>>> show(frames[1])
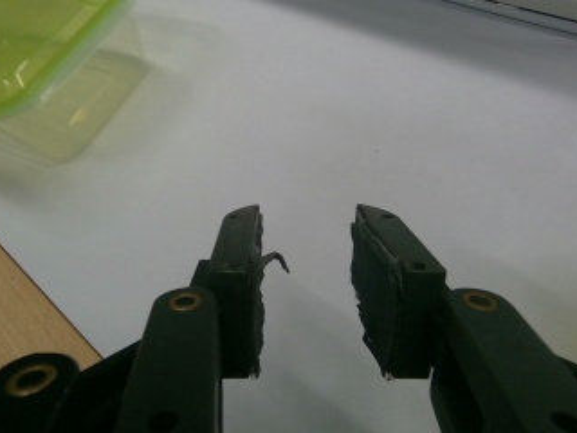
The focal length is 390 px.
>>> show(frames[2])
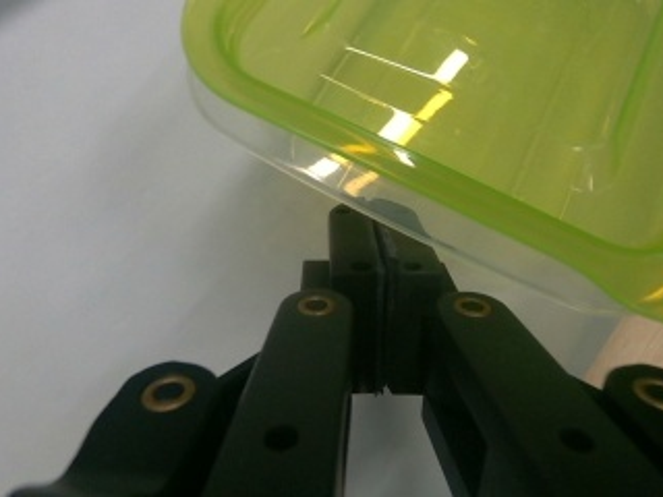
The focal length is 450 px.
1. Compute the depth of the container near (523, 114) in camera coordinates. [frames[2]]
0.145 metres
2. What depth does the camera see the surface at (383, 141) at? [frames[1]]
0.181 metres
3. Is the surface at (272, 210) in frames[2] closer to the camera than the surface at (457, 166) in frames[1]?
Yes
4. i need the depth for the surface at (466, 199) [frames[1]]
0.162 metres
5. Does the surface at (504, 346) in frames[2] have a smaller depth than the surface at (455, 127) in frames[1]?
Yes
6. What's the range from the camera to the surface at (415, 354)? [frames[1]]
0.078 metres
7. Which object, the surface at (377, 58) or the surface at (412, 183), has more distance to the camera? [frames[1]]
The surface at (377, 58)
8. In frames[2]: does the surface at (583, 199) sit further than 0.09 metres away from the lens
Yes
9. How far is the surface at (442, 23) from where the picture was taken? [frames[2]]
0.157 metres
